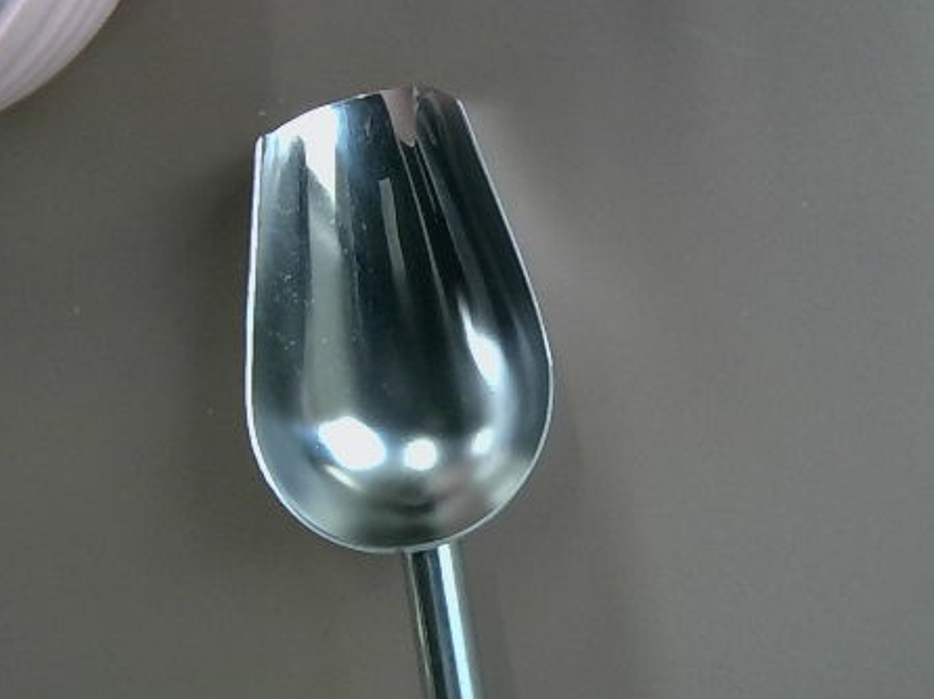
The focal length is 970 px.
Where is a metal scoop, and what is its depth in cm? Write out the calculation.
Pixel: (398, 356)
Opposite edges: (253, 440), (540, 447)
Size in pixels = √((540 − 253)² + (447 − 440)²) = 287 px
Real size ≈ 9.0 cm
Distance = focal length × real size ÷ size in pixels = 970 × 9.0 ÷ 287 = 30.4 cm
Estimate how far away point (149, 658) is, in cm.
35.7
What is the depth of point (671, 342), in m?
0.32
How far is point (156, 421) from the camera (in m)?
0.35
